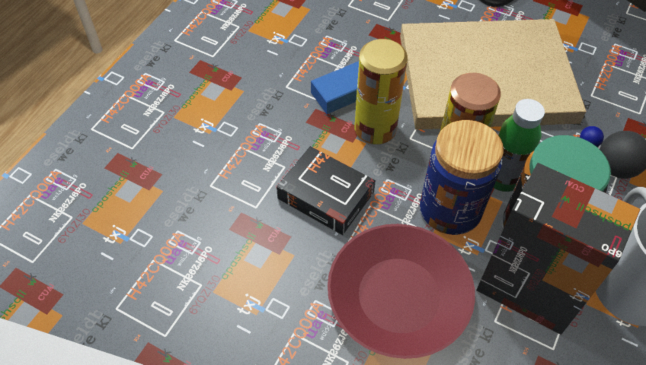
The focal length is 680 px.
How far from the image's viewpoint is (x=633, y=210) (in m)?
0.600

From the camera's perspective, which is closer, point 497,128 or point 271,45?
point 497,128

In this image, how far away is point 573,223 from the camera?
592 mm

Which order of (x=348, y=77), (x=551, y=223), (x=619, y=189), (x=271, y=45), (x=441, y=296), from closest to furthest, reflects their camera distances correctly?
(x=551, y=223)
(x=441, y=296)
(x=619, y=189)
(x=348, y=77)
(x=271, y=45)

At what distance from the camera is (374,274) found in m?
0.743

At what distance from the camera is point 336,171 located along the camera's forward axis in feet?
2.596

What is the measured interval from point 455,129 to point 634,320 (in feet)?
0.895

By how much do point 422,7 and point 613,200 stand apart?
0.480 meters

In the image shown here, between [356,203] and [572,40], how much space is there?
16.64 inches

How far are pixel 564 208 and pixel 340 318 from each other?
24.5 centimetres

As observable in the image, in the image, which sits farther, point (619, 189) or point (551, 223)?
point (619, 189)

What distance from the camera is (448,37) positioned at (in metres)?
0.918

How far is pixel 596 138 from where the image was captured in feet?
2.705

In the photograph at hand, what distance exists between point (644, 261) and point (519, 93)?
295 millimetres

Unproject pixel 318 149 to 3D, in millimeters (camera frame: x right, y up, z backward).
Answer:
(-6, 41, -843)

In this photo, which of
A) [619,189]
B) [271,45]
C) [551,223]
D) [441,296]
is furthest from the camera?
[271,45]

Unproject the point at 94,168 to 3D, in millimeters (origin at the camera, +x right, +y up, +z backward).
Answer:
(-276, 17, -825)

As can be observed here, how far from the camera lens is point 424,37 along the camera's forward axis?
918 mm

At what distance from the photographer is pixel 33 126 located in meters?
1.819

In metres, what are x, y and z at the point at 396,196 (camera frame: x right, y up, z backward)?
(0.086, -0.017, -0.805)

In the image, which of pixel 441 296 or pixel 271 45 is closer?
pixel 441 296

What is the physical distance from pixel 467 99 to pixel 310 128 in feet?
0.733

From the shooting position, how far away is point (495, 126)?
863mm
